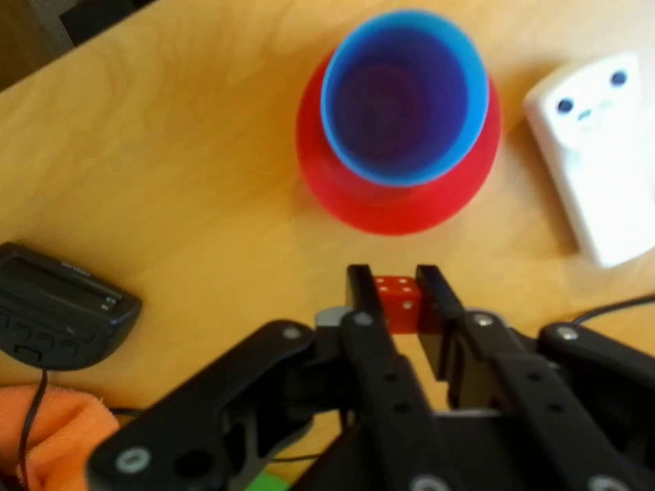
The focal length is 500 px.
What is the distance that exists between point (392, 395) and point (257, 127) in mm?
268

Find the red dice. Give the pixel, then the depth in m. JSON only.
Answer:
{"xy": [403, 306], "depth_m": 0.155}

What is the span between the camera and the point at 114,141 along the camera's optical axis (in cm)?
32.7

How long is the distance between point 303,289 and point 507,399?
0.272 m

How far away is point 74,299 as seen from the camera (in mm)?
318

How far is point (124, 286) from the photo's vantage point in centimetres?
35.1

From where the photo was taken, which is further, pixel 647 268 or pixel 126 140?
pixel 647 268

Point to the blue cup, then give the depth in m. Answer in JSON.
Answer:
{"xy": [406, 176], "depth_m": 0.235}

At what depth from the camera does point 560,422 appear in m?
0.086

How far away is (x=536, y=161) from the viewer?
1.150ft

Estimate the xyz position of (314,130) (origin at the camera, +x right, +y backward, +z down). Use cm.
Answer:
(-0.8, -28.8, -6.6)

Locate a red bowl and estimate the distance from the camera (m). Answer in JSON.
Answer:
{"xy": [392, 216], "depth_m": 0.303}

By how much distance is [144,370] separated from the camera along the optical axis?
1.203ft

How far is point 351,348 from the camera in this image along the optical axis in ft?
0.373

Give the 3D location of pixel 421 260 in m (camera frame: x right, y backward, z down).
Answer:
(0.067, -0.362, 0.011)

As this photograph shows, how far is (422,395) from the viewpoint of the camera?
93 millimetres

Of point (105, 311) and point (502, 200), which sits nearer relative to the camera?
point (105, 311)

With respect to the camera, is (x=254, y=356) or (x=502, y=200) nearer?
(x=254, y=356)

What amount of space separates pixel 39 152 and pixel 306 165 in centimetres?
18.3
